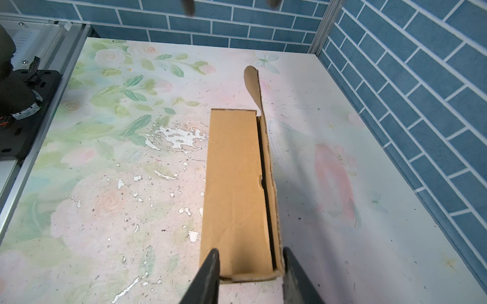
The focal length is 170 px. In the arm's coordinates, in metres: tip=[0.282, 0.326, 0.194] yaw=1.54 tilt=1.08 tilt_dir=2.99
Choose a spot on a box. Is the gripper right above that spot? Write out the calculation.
Box: pixel (241, 219)
Where the gripper would land: (239, 260)
Offset right in the image ≈ 0.001 m
Offset up in the image ≈ 0.025 m
Image right, in the arm's axes = (cos(yaw), sin(yaw)) = (cos(1.54), sin(1.54)) = (0.031, 1.000)
Image up, in the arm's axes = (-sin(yaw), cos(yaw)) = (-1.000, 0.031)
Move = offset right * image right + offset up * image up = 0.001 * (0.031, 1.000) + 0.025 * (-1.000, 0.031) = (-0.025, 0.002) m
New position = tip + move = (0.282, 0.326) + (-0.025, 0.002) = (0.257, 0.328) m
Length of the move = sqrt((-0.025)^2 + 0.002^2) = 0.025 m
Lined up (within 0.02 m)? 0.025 >= 0.02, so no
